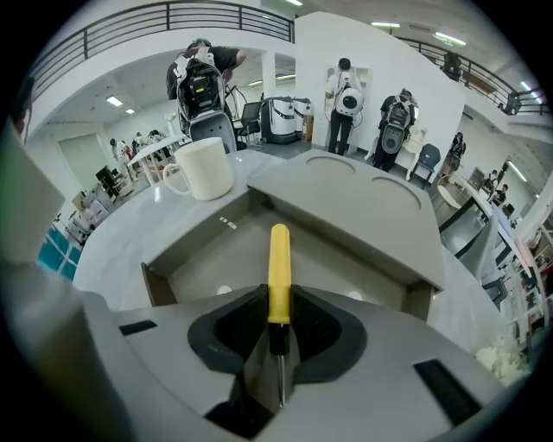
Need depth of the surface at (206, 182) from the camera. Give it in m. About 0.192 m.
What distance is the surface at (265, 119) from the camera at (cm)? About 253.9 cm.
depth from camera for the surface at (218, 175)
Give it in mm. About 197 mm.
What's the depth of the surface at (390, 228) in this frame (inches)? About 4.5 in.
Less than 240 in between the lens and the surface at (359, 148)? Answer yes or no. Yes.
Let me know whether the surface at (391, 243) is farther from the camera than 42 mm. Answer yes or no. Yes.
